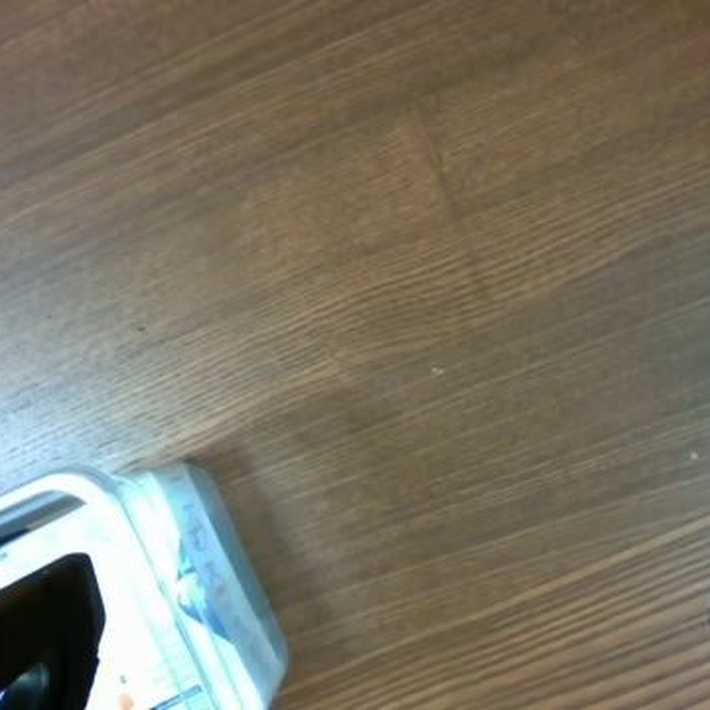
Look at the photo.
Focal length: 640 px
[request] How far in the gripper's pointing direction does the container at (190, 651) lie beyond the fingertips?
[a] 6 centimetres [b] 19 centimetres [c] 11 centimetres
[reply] c
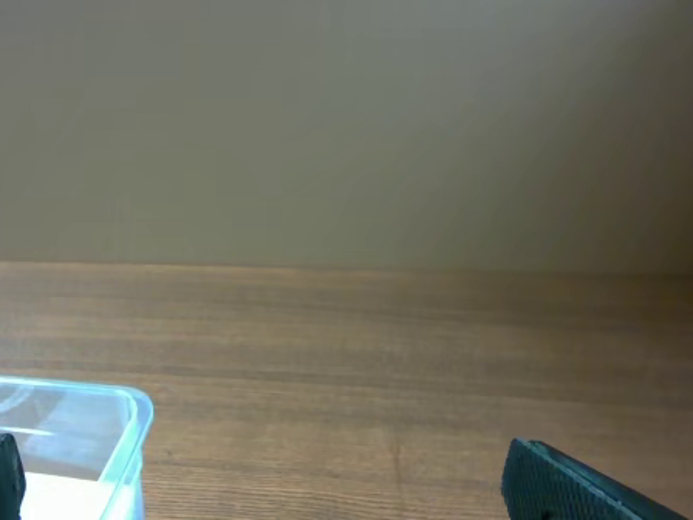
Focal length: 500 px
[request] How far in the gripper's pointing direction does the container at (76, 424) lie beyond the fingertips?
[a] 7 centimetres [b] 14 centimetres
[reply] b
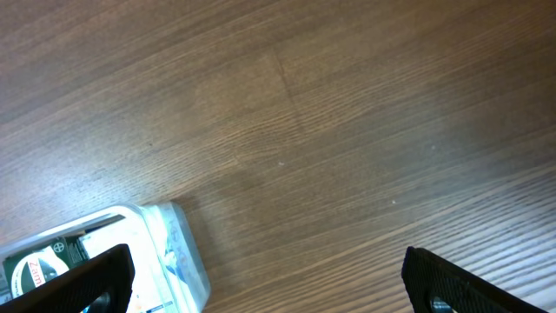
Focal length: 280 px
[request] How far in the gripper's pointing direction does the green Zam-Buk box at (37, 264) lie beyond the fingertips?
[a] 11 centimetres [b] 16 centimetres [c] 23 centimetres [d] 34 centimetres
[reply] a
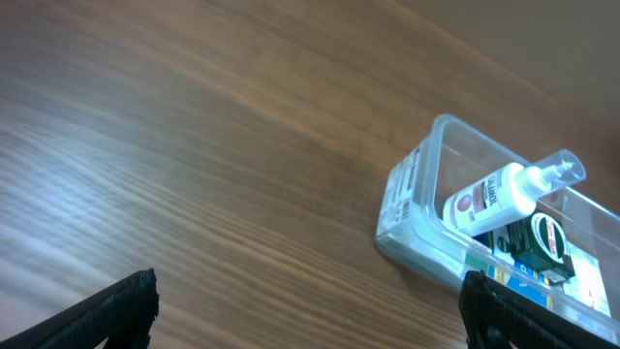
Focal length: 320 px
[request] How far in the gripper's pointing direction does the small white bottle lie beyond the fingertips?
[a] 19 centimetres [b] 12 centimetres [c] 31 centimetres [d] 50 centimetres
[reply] a
